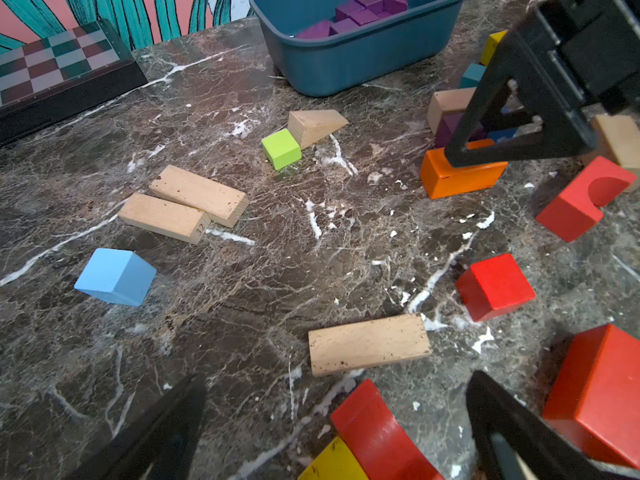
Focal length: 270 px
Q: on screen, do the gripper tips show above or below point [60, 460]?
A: In the frame, the gripper tips are above point [60, 460].
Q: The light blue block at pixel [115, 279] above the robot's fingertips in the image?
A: Yes.
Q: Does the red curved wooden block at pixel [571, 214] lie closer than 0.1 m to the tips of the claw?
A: no
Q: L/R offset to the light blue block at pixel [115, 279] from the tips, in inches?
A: Around 5.9 in to the left.
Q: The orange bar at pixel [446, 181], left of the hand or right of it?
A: Right for the orange bar at pixel [446, 181].
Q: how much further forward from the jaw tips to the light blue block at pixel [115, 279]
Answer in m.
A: Around 0.088 m to go.
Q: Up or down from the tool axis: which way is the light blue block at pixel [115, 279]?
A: In the gripper's own frame, the vertical direction toward the light blue block at pixel [115, 279] is down.
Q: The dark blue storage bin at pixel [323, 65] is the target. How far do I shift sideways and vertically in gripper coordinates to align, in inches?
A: The gripper should go 0.4 in to the left and 4.2 in up.
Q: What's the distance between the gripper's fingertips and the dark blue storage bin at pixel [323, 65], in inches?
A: Looks like 11.1 in.
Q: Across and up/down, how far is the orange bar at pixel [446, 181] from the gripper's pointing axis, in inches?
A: The alignment correction needed for the orange bar at pixel [446, 181] in the tool frame is 3.6 in to the right and 0.9 in up.
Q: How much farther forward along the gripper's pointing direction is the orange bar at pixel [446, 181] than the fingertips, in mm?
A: 153 mm.
